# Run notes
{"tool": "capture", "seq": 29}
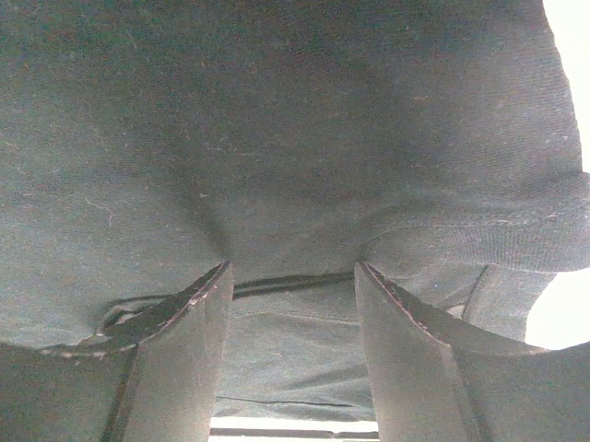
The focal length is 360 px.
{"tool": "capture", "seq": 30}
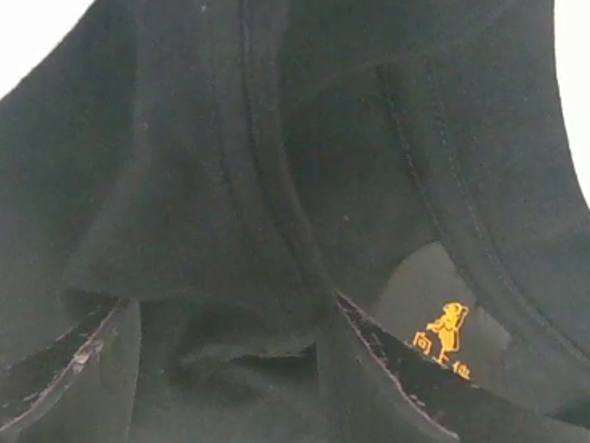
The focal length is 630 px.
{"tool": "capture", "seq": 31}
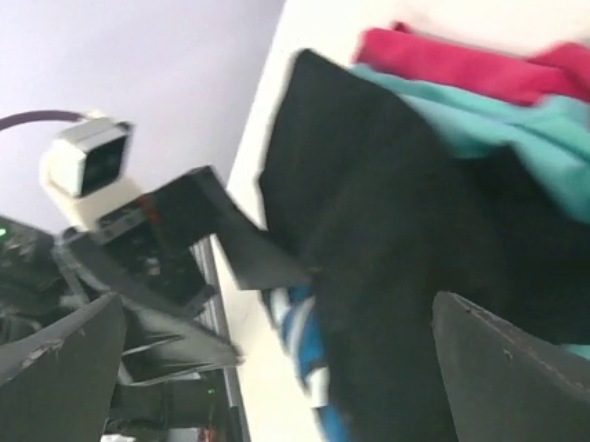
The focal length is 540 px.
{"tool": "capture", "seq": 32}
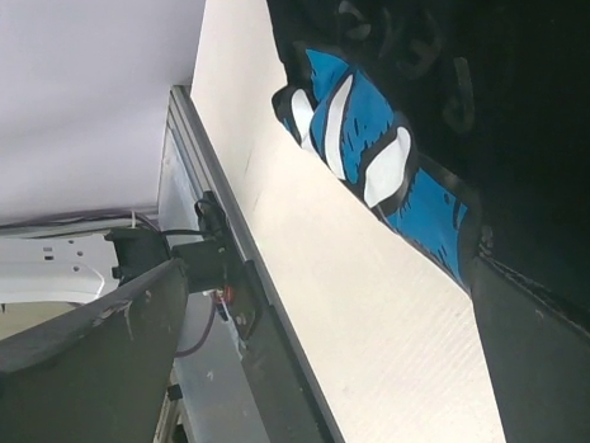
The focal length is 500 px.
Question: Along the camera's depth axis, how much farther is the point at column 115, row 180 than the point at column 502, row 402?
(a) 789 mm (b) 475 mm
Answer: a

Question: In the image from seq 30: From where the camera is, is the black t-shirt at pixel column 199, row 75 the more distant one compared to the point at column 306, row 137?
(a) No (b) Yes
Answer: a

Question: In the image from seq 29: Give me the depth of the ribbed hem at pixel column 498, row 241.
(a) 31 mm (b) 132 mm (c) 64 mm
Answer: b

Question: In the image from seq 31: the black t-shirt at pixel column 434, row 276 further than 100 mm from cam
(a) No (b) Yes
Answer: b

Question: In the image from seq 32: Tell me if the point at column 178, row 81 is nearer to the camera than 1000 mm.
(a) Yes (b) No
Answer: a

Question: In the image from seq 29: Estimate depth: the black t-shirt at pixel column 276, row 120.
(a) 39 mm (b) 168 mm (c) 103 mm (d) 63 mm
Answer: c

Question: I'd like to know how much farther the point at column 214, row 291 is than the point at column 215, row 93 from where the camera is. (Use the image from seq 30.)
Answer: 22 mm

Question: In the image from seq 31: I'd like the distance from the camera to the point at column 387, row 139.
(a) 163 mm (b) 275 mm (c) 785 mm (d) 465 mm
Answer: b

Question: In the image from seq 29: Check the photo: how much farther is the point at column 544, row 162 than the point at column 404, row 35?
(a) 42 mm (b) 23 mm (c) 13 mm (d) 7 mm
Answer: b

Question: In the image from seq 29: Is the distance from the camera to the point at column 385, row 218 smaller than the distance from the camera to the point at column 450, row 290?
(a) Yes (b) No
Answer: a

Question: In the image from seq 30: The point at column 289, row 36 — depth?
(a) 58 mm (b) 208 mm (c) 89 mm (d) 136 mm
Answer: d

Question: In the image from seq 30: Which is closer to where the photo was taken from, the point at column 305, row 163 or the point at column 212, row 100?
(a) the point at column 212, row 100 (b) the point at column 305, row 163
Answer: a

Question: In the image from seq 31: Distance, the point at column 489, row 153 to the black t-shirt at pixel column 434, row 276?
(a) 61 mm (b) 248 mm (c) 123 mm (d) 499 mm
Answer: a

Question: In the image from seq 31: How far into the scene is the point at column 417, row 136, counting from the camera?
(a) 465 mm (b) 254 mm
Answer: b

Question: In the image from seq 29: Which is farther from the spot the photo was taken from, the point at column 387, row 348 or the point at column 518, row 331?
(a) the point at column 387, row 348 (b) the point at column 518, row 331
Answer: b

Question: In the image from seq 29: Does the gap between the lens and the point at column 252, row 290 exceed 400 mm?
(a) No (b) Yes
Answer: a

